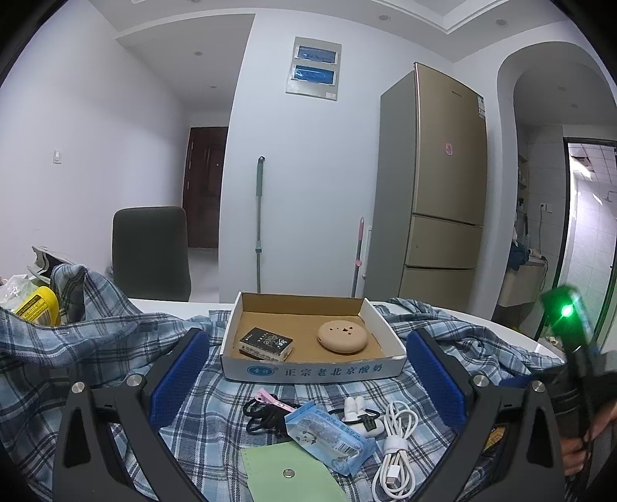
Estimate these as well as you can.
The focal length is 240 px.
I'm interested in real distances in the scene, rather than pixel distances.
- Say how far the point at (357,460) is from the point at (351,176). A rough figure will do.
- Straight line: 146 centimetres.
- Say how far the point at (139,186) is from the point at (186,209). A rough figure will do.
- Straight line: 157 centimetres.
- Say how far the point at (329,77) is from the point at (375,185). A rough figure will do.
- Straight line: 80 centimetres.
